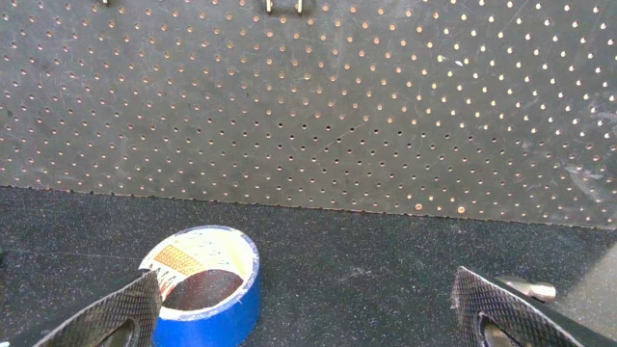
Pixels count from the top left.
Prompt: By how much, and which way, is the pegboard at (387, 115) off to the side of the gripper?
Response: Right by 3.1 in

Prompt: Please estimate how far the pegboard at (387, 115) lies ahead of the gripper tips along its pointing axis.
Response: 10.0 in

